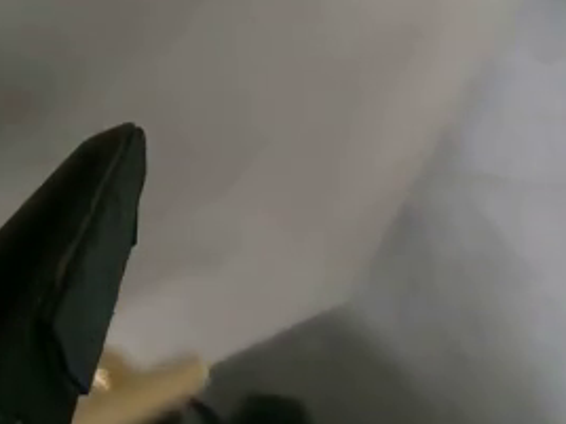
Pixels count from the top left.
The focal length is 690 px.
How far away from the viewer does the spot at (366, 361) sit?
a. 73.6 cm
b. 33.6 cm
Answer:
a
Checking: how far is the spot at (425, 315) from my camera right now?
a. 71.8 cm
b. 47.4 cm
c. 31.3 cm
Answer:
a
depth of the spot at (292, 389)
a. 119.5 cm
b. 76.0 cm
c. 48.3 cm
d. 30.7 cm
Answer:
b
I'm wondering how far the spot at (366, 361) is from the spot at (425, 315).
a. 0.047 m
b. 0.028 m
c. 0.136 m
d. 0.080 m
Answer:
d
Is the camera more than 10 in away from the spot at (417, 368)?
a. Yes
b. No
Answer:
a
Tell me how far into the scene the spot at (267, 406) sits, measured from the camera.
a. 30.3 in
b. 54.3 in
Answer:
a
